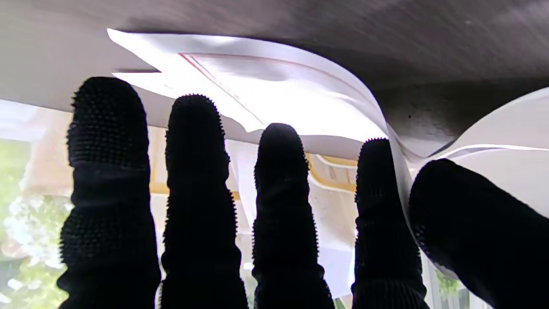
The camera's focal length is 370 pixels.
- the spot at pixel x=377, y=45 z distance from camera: 3.6 in.
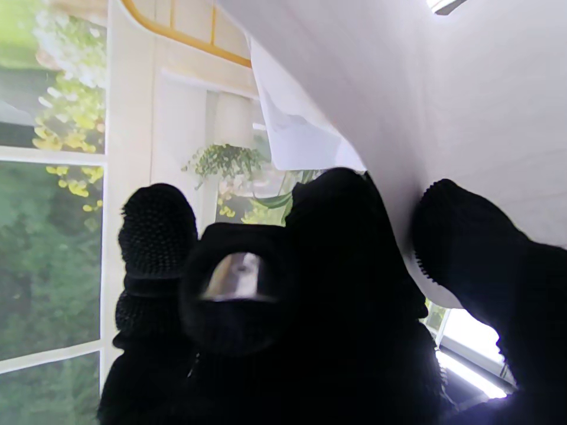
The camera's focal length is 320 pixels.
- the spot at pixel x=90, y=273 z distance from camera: 14.2 in.
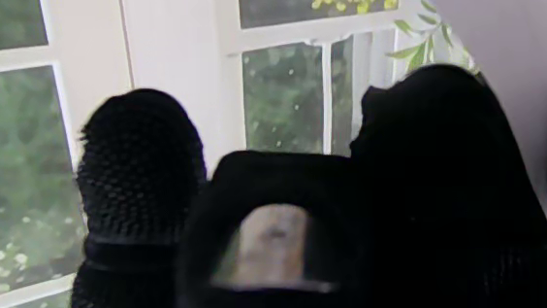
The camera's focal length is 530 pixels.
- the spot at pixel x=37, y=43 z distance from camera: 14.5 in.
